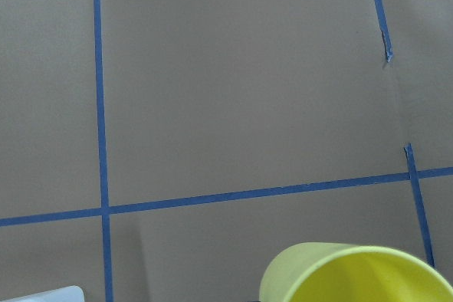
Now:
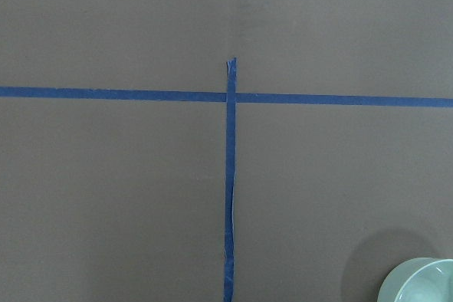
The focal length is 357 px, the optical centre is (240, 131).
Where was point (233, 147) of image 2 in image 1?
[424, 216]
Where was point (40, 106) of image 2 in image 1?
[272, 202]
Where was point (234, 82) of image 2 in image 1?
[413, 163]
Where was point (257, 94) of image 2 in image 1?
[434, 170]
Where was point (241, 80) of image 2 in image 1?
[419, 160]
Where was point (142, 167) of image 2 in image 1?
[354, 240]
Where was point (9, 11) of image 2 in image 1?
[239, 136]
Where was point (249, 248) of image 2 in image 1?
out of view
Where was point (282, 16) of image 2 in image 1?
[441, 104]
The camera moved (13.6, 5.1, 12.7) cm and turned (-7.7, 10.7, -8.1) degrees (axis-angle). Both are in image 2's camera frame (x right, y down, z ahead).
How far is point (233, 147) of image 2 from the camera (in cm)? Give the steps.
In image 1: (424, 216)
Lens distortion: small
Corrected for the turn = (424, 216) rotated by (7.7, -10.7, 8.1) degrees = (334, 181)
Parallax in x = 334 − 233 = 101 px
Pixels from centre = 334 − 240 = 94 px
Depth = (focal length × move right − pixels from centre × move ahead) / parallax = (357 × 13.6 − 94 × 12.7) / 101 = (4855.2 − 1193.8) / 101 = 3661.4 / 101 = 36.3 cm
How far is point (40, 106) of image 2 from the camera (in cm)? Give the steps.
In image 1: (272, 202)
Lens distortion: small
Corrected for the turn = (272, 202) rotated by (7.7, -10.7, 8.1) degrees = (198, 152)
Parallax in x = 198 − 40 = 158 px
Pixels from centre = 198 − 240 = -42 px
Depth = (focal length × move right − pixels from centre × move ahead) / parallax = (357 × 13.6 − (-42) × 12.7) / 158 = (4855.2 − (-533.4)) / 158 = 5388.6 / 158 = 34.1 cm
